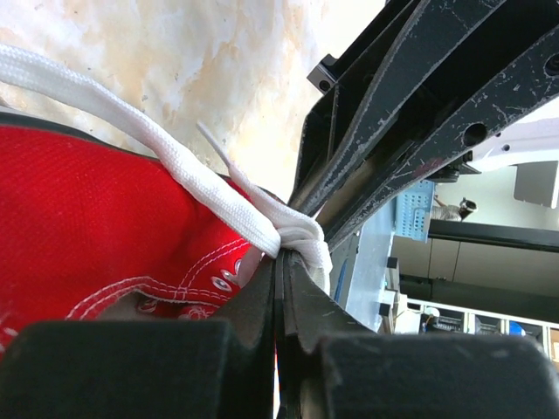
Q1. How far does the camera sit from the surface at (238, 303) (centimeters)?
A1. 8.8 centimeters, roughly.

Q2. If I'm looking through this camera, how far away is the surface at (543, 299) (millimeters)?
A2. Maybe 4026 millimeters.

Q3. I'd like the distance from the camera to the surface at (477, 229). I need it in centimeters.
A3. Somewhere near 427.2 centimeters.

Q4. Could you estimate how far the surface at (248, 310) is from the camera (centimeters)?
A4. 8.3 centimeters, roughly.

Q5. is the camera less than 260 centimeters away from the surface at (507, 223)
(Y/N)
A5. N.

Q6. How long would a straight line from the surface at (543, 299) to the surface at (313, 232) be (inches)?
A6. roughly 193.7 inches

